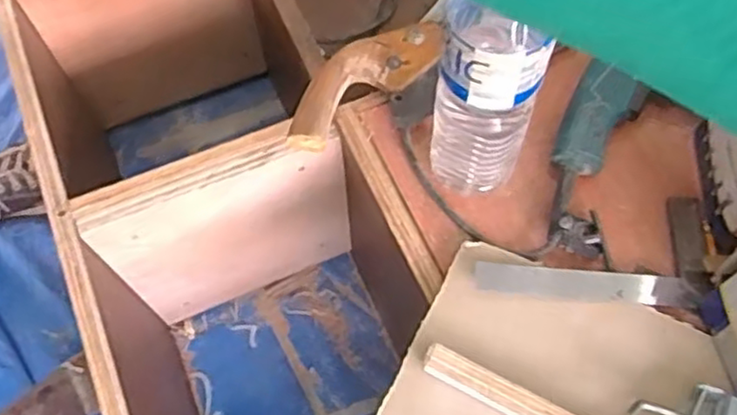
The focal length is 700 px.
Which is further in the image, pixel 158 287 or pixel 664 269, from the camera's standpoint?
pixel 158 287

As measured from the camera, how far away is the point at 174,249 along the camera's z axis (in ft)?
2.374

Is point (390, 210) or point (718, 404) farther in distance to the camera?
point (390, 210)

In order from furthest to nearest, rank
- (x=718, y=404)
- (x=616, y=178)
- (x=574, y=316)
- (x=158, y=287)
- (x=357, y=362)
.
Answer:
(x=357, y=362) → (x=158, y=287) → (x=616, y=178) → (x=574, y=316) → (x=718, y=404)

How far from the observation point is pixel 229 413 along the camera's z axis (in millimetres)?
875

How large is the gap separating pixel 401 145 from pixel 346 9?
0.565 m

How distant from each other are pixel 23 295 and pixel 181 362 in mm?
237

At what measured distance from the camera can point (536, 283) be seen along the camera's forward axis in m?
0.570

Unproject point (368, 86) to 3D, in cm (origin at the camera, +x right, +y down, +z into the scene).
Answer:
(0.0, -11.5, 66.7)

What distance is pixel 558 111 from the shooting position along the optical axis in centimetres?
65.4

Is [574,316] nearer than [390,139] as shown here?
Yes

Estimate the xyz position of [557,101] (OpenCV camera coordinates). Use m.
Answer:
(0.179, -0.100, 0.660)

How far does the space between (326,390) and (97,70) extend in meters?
0.511

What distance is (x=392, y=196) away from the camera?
63.0 cm

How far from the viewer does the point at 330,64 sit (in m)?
0.641

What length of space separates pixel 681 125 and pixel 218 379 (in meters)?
0.617

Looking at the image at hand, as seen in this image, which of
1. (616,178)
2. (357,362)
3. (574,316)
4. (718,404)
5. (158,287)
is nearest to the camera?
(718,404)

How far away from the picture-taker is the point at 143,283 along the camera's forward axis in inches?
30.53

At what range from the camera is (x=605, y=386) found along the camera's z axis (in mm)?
546

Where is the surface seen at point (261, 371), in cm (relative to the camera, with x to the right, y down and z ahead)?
(-13.7, 21.1, 89.6)

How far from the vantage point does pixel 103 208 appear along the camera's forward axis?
64.8 centimetres

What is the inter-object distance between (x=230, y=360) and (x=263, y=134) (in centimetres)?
35.5

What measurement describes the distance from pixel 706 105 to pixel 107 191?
524mm
